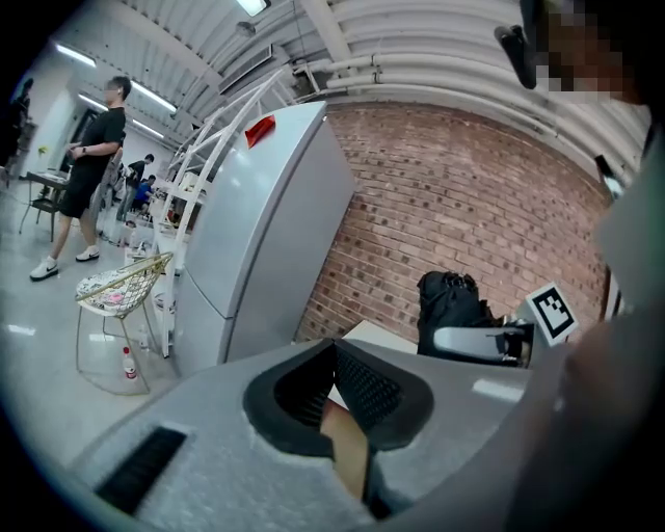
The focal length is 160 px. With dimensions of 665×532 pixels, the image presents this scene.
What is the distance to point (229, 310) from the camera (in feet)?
1.464

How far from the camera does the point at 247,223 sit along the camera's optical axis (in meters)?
0.446

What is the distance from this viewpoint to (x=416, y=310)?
29.78 inches

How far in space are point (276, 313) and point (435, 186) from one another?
3.719 feet

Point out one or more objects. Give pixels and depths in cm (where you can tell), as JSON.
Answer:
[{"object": "black backpack", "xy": [454, 304], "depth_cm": 15.1}, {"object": "person", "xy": [92, 177]}, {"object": "grey fridge", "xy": [261, 239], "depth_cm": 47.4}]

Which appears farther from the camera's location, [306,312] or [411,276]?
[306,312]

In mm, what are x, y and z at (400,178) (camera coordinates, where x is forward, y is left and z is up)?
(894, -441, 533)

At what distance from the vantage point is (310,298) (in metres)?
1.004

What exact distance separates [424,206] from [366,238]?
0.398 metres

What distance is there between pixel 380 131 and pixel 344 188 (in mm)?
729

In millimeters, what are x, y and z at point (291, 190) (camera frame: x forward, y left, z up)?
(503, 138, 242)

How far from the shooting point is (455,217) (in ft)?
2.418

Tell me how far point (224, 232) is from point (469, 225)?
45.91 inches

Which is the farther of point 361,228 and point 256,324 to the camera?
point 361,228

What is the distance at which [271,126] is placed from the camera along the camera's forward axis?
496 millimetres

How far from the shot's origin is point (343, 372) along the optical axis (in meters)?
0.090

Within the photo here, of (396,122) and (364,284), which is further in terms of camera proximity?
(396,122)

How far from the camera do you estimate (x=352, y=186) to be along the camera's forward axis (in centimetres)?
89.5
